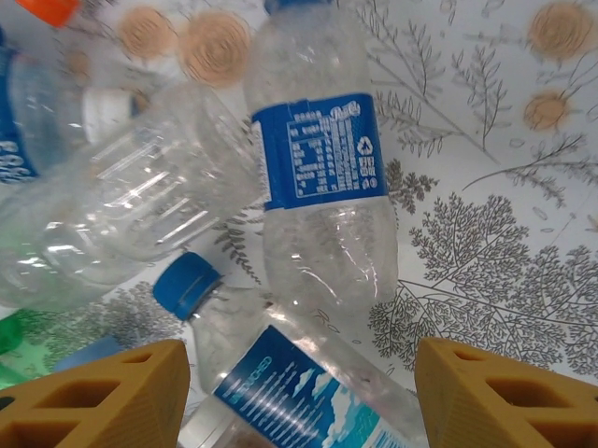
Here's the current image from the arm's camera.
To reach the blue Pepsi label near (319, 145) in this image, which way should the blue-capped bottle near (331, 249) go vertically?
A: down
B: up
B
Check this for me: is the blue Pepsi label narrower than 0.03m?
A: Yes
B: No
B
